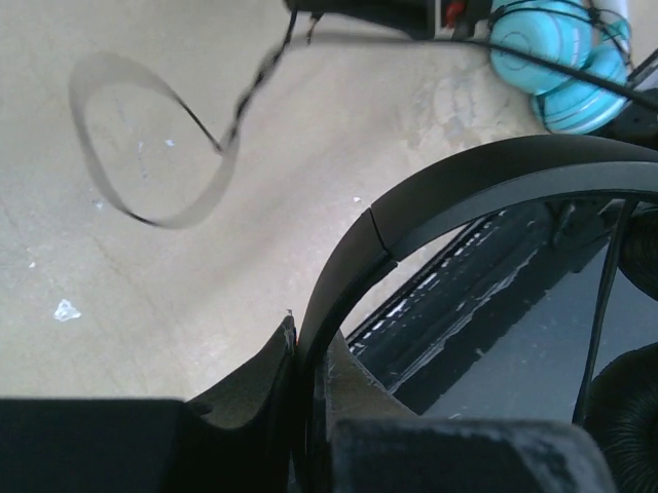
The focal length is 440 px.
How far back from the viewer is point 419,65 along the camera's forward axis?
411 mm

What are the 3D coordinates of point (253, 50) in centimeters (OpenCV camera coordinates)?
(-6.1, -15.9, 36.1)

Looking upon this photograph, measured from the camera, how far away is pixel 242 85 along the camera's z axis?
1.185ft

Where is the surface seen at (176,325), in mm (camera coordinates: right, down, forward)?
(-127, 65, 368)

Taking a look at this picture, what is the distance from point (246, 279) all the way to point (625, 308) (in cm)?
46.0

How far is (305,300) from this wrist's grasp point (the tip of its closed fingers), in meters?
0.256

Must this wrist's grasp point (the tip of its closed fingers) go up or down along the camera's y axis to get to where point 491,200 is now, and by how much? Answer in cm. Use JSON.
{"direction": "up", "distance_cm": 3.5}

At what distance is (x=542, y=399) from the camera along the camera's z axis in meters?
0.503

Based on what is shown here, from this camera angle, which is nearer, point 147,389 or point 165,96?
point 165,96

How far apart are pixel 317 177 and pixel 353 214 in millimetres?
48

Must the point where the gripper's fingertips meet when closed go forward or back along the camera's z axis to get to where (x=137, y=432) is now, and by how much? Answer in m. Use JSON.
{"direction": "back", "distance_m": 0.114}

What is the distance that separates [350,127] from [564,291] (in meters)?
0.310

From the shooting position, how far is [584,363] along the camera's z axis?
51.7 centimetres

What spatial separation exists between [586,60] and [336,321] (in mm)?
415

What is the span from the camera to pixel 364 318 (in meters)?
0.425

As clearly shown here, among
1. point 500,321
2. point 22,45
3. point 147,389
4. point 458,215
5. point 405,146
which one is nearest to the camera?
point 458,215

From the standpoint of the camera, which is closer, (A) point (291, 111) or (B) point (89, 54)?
(B) point (89, 54)

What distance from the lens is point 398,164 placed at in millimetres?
417

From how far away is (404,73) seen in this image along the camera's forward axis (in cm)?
40.7

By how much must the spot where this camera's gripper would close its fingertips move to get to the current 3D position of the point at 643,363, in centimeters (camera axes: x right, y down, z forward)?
(11.9, 1.6, 0.8)

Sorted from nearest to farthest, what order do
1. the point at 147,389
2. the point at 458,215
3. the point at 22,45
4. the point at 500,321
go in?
the point at 458,215
the point at 22,45
the point at 147,389
the point at 500,321

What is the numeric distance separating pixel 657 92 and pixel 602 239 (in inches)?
7.27

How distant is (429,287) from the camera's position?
44.0 cm

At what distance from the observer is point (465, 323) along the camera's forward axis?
45.4 centimetres

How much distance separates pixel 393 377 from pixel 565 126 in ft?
0.967

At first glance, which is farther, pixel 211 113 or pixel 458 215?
pixel 211 113

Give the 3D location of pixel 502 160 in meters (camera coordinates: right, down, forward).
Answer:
(0.035, -0.017, 0.087)
